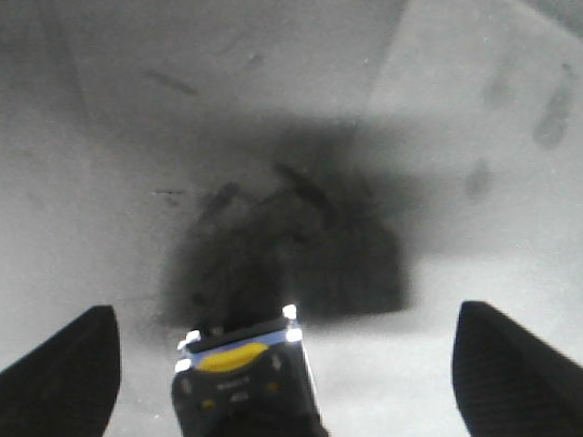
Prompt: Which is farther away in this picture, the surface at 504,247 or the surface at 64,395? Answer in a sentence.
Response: It's the surface at 504,247.

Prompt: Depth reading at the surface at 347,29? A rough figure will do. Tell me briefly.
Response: 0.14 meters.

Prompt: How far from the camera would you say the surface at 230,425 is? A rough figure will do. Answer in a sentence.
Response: That's 0.11 meters.

